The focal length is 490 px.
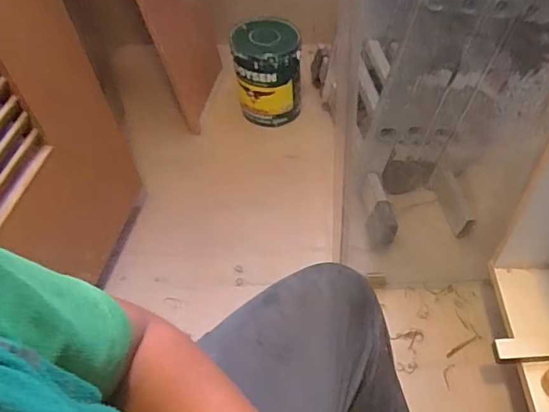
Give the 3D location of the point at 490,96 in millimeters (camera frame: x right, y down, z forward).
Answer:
(446, -224, 990)

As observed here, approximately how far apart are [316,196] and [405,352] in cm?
44.1

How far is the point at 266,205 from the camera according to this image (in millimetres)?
1218

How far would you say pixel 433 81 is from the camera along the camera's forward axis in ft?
3.163

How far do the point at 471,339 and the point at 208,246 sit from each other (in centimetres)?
62.4

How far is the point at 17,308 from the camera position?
0.897 feet

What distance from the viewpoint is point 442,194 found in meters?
1.155

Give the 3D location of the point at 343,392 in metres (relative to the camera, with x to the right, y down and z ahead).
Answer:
(0.077, 0.206, 0.512)

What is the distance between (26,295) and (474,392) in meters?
0.795

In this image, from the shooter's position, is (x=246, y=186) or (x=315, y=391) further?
(x=246, y=186)

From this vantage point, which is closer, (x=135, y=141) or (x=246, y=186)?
(x=246, y=186)

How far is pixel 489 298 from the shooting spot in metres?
0.936

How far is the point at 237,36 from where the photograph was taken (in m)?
1.361

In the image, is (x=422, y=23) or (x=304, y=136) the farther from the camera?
(x=304, y=136)

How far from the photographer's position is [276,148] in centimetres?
135.1

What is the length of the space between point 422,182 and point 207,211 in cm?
53.1

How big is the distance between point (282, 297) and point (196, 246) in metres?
0.639

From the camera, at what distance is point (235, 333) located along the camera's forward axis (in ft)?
1.767

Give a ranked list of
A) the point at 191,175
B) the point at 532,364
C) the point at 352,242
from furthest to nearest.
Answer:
the point at 191,175
the point at 352,242
the point at 532,364

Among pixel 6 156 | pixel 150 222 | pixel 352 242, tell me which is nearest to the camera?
pixel 6 156

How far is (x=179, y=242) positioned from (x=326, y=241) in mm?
347

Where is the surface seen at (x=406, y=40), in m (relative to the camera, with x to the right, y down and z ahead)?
(0.260, -0.316, 0.970)

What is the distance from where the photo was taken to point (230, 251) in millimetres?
1146
